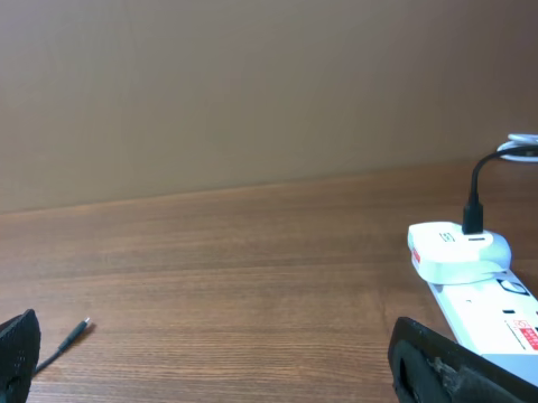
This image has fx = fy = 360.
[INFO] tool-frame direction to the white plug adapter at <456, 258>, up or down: down
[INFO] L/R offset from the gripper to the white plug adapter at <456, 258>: 0.196 metres right
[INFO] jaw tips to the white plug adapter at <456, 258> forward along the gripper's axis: 0.178 metres
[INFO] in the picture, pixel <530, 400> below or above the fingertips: below
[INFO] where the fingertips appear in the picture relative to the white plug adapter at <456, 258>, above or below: below
